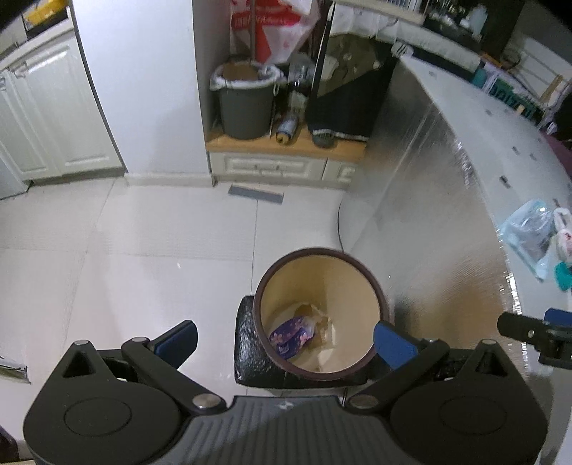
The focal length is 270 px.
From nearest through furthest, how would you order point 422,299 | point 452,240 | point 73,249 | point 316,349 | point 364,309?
point 452,240, point 422,299, point 364,309, point 316,349, point 73,249

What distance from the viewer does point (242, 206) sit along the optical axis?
3.756 ft

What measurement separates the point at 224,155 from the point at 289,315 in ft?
2.362

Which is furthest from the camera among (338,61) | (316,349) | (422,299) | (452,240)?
(338,61)

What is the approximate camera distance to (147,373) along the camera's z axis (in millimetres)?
70

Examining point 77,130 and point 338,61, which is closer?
point 338,61

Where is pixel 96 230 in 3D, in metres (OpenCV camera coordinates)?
(-0.895, -0.146, 1.026)

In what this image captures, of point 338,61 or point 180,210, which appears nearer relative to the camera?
point 338,61

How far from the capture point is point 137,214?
1084mm

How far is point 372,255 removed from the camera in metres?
0.760

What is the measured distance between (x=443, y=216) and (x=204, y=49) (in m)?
0.886

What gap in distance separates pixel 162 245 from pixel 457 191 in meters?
1.043

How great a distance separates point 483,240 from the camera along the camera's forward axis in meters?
0.318

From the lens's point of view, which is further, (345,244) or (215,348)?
(345,244)

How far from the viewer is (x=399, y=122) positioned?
0.587m

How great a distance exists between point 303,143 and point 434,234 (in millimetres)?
736

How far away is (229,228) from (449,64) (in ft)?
3.661

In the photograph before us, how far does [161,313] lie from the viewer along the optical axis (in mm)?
912

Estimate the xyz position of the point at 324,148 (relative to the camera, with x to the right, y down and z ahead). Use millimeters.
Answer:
(155, -460, 1020)

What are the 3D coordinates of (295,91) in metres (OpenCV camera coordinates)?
(0.036, -0.688, 0.926)

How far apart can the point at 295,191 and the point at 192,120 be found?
563mm

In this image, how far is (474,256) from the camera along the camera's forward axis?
337 mm

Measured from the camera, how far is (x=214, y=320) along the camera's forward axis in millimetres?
925
